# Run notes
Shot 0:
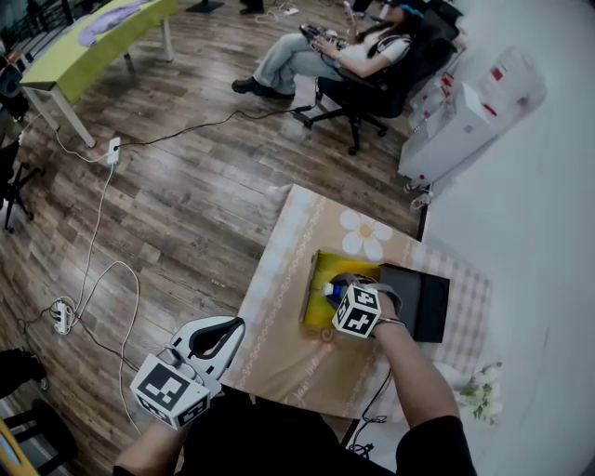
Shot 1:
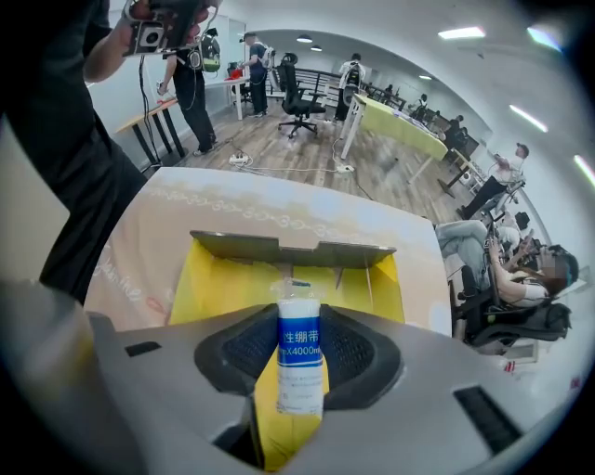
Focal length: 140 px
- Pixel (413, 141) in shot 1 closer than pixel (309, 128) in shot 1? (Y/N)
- Y.
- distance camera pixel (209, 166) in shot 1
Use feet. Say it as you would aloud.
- Four feet.
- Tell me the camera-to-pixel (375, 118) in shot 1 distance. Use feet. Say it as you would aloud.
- Four feet.
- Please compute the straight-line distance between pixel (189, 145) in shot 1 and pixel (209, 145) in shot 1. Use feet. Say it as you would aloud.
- Two feet.
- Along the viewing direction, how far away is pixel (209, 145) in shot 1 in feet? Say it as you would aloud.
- Five feet.
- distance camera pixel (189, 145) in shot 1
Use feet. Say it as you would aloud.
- Five feet.
